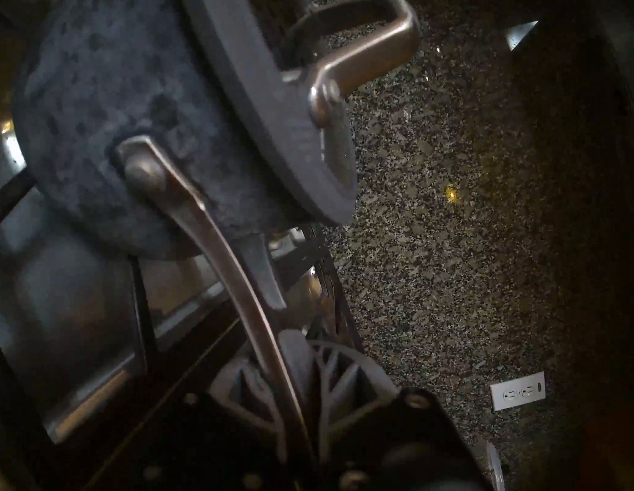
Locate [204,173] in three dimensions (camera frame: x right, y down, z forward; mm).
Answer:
(-33, -22, 85)

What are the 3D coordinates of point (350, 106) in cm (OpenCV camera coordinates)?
(6.0, -24.7, 51.9)

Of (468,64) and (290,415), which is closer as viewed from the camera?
(290,415)

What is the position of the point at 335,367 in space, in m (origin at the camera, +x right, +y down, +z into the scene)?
(0.006, 0.039, 0.091)

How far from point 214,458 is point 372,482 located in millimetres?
32

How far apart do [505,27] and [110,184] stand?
627mm

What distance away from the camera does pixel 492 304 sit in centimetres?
52.9

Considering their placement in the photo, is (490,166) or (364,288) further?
(364,288)

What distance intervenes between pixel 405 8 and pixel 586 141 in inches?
22.08

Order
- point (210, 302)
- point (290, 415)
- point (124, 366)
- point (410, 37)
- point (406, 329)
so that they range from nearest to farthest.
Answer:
point (290, 415)
point (410, 37)
point (124, 366)
point (210, 302)
point (406, 329)

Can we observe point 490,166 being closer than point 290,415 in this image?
No

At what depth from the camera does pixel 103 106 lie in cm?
7.8

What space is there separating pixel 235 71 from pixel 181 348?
0.142m

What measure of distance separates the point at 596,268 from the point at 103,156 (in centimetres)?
69.9

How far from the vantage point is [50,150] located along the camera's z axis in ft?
0.282

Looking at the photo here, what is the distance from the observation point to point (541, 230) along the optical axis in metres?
0.487

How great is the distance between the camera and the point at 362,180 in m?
0.539

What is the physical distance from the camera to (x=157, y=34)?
6.8 cm

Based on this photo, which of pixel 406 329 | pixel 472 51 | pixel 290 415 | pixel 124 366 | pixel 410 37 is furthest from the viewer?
pixel 406 329

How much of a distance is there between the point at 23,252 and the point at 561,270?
683 millimetres

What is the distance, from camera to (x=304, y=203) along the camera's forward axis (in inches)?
3.60

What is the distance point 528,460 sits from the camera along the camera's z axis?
0.565m

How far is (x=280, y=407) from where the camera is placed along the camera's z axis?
0.248 ft
